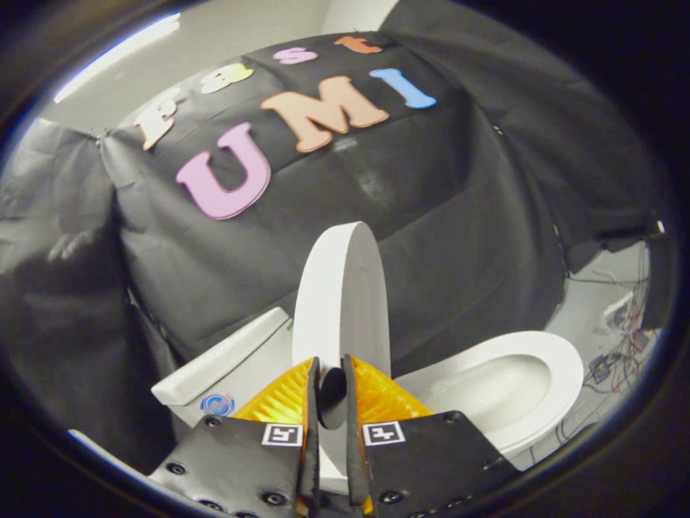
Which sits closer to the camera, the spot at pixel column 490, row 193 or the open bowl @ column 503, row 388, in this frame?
Going with the open bowl @ column 503, row 388.
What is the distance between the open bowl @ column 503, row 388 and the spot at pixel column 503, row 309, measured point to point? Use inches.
Roughly 17.5 in.
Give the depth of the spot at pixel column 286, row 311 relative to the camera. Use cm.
That's 65.6 cm.
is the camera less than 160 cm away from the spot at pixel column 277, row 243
Yes.
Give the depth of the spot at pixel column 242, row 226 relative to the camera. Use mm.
Roughly 642 mm.
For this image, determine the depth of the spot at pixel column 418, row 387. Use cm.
Looks like 39.3 cm.
